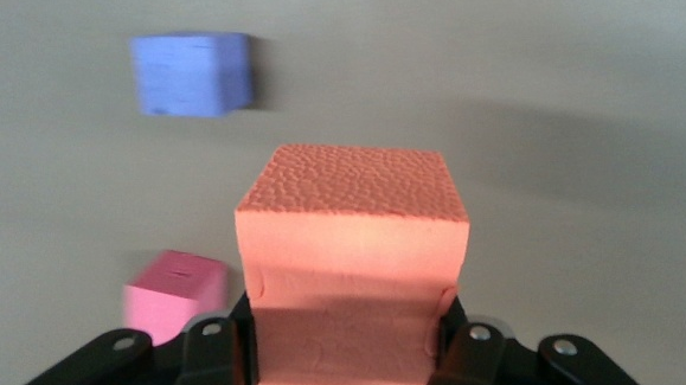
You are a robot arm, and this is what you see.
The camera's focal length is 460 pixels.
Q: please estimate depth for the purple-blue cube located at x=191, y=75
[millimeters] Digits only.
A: 331
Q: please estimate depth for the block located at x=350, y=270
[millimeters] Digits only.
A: 115
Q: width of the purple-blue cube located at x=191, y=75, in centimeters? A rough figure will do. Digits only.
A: 6
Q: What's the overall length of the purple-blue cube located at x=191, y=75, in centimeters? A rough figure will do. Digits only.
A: 9
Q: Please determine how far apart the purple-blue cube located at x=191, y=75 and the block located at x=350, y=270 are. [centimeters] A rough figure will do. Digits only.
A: 26
